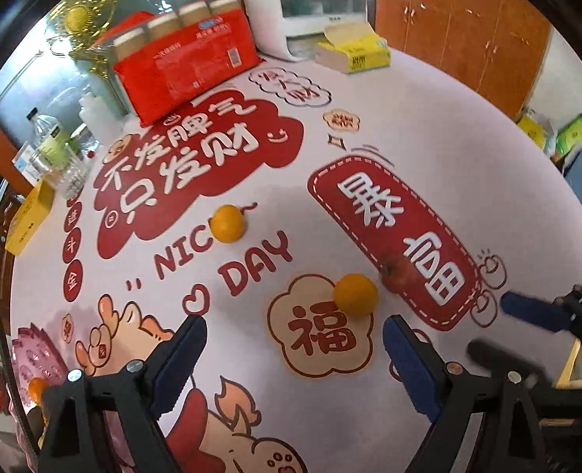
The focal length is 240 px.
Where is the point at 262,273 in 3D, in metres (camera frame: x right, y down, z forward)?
(-0.024, 0.032, 0.206)

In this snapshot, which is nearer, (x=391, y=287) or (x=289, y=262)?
(x=391, y=287)

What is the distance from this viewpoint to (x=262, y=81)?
0.39 m

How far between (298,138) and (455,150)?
0.22m

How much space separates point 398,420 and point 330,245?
0.17 metres

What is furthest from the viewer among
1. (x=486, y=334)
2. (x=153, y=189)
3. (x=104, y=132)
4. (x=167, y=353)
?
(x=104, y=132)

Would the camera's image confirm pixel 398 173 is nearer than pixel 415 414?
No

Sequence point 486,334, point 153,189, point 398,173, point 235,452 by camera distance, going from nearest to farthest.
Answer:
1. point 235,452
2. point 486,334
3. point 398,173
4. point 153,189

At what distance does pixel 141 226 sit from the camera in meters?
0.25

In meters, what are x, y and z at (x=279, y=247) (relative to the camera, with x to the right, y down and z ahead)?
(-0.011, 0.009, 0.216)

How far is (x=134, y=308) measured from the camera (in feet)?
0.65

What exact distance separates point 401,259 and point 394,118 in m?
0.24

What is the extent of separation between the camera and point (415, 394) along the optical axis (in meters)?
0.07

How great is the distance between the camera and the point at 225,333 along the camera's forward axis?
183mm

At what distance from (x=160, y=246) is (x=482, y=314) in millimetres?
334

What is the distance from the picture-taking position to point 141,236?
0.24m

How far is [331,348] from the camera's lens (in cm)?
17.0

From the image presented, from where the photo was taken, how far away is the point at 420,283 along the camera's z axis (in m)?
0.19

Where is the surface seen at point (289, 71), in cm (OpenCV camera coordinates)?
(-0.4, -33.6, 40.1)

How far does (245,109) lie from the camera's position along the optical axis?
337mm

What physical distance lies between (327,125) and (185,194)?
20.3cm

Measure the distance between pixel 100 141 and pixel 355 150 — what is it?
50.4cm

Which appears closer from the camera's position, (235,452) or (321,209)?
(235,452)
